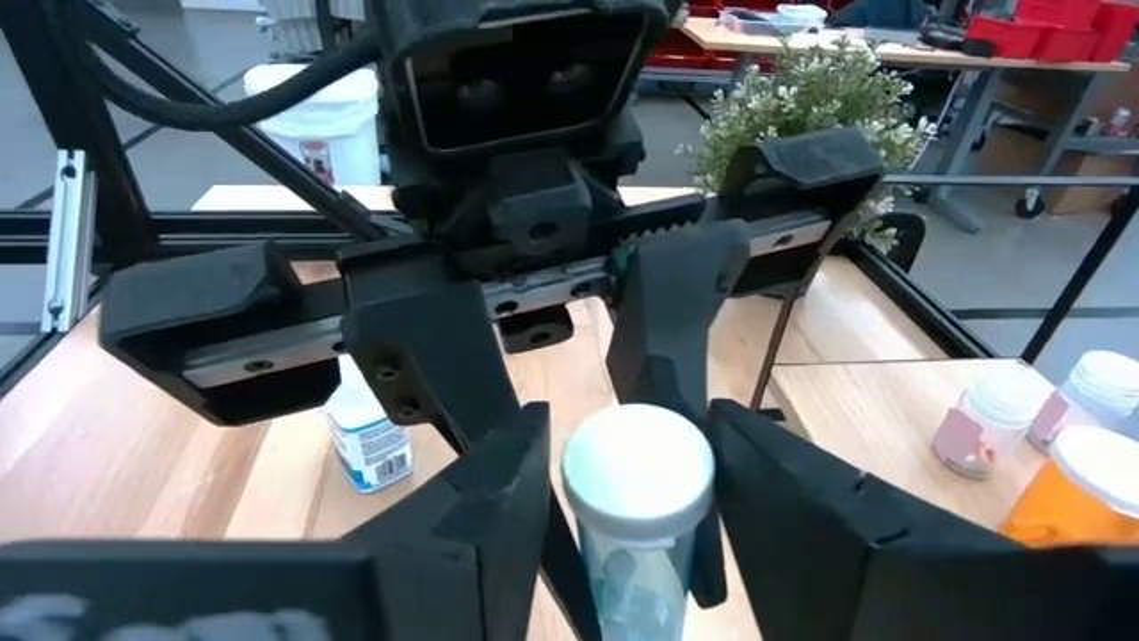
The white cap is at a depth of 10 centimetres.
